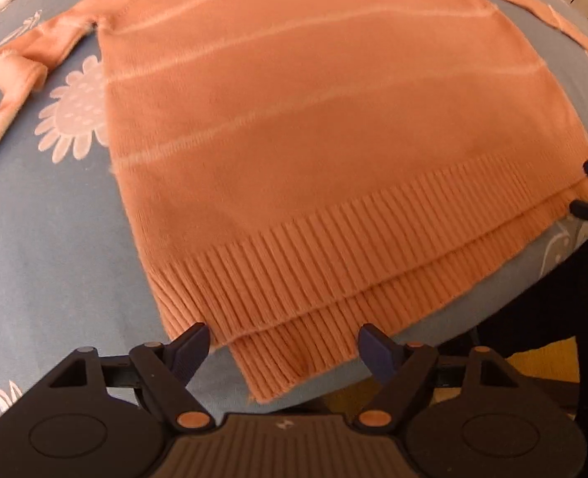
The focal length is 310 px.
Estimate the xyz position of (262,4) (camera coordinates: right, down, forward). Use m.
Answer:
(-0.028, -0.231, 0.241)

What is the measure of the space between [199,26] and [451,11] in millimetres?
278

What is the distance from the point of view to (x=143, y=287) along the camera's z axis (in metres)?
0.179

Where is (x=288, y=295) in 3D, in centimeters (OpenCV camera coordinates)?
(-0.3, 3.1, 16.9)

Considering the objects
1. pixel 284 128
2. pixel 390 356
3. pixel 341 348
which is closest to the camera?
pixel 390 356

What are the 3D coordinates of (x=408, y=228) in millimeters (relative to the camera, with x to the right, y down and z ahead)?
(70, -7, 181)

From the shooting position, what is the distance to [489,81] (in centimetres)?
22.6

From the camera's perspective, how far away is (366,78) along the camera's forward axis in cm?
21.5

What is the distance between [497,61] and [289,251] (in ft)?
0.978

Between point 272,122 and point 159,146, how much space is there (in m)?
0.079

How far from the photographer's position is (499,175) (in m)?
0.198

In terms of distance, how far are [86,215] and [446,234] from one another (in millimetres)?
248

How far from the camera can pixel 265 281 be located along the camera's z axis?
0.170 metres

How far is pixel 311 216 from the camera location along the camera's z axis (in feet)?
0.599

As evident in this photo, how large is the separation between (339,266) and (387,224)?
0.040m

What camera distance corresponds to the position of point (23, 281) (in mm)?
177

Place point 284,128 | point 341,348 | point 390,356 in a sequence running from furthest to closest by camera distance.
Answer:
1. point 284,128
2. point 341,348
3. point 390,356

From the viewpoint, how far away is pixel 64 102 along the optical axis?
0.704ft

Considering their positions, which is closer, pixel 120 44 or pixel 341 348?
pixel 341 348

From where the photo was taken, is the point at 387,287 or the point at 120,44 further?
the point at 120,44

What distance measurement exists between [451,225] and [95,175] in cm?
25.4

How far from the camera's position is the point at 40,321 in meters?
0.171
